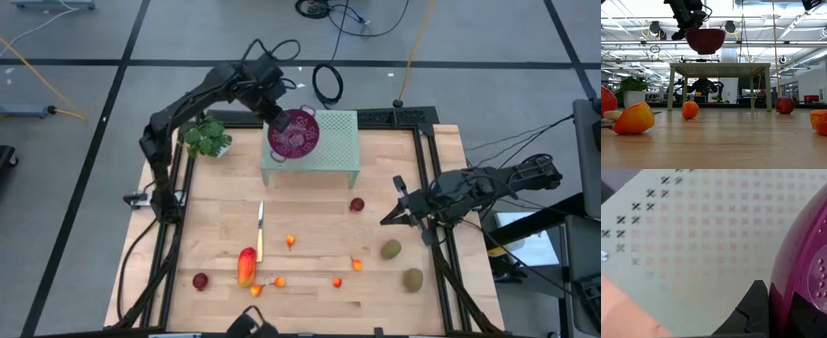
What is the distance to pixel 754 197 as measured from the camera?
0.681ft

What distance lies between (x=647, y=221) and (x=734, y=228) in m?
0.070

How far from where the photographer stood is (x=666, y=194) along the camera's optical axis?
0.656ft

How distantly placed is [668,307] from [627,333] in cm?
17.6

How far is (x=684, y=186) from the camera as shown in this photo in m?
0.202

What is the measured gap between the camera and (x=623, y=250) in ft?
0.640

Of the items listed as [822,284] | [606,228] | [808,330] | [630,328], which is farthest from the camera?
[630,328]

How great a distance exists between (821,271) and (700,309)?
0.340ft

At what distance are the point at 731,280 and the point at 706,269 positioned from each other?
0.023 metres

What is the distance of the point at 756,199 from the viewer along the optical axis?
0.208m

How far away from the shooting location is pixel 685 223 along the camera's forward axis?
0.201m

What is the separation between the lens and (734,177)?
20.6cm

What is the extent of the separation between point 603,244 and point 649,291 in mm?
49

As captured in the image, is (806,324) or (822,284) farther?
(822,284)

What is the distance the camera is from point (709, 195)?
8.03 inches

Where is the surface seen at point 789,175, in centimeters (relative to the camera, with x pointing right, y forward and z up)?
(7.0, 21.1, 7.3)

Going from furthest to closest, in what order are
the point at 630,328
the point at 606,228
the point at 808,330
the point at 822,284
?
the point at 630,328, the point at 606,228, the point at 822,284, the point at 808,330

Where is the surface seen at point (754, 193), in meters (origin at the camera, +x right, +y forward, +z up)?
(0.036, 0.208, 0.054)

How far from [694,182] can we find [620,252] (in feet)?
0.267

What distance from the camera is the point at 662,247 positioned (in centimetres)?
19.8

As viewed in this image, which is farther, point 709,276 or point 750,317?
point 709,276

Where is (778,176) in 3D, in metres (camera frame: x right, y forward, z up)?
(0.060, 0.210, 0.071)

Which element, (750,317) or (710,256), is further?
(710,256)
